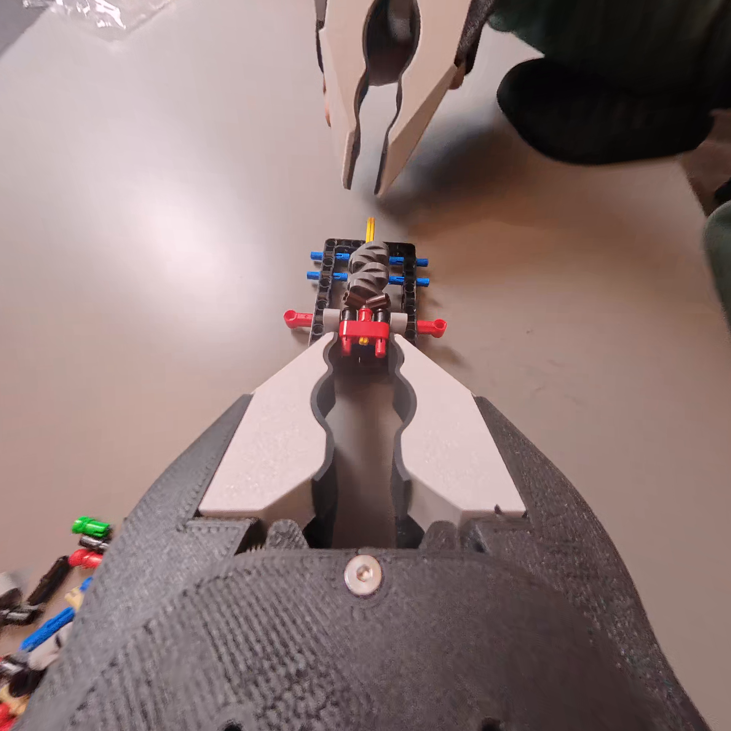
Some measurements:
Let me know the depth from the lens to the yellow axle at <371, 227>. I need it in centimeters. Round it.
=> 18 cm
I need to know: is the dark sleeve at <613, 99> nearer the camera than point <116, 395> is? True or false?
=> false
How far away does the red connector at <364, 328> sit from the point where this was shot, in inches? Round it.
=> 6 in
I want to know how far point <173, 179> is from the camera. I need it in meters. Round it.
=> 0.21 m
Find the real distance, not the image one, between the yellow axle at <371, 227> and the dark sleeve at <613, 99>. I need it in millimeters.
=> 260 mm
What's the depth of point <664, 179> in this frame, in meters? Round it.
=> 0.26 m
